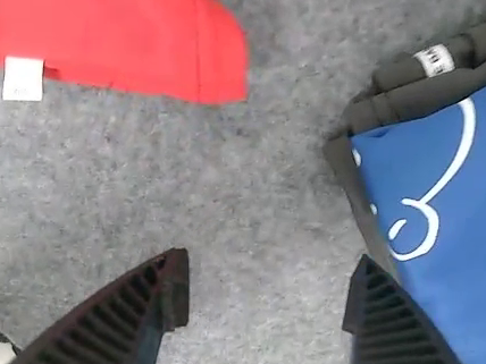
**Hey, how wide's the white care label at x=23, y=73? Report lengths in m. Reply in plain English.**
The width of the white care label at x=23, y=73 is 0.015 meters.

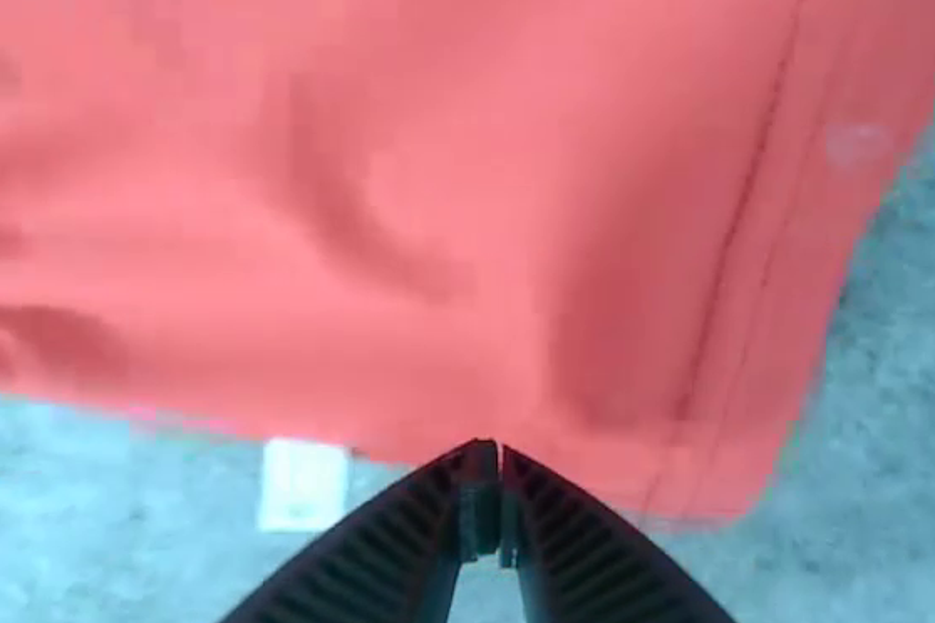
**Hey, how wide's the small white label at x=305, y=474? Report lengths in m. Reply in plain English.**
The width of the small white label at x=305, y=474 is 0.020 meters.

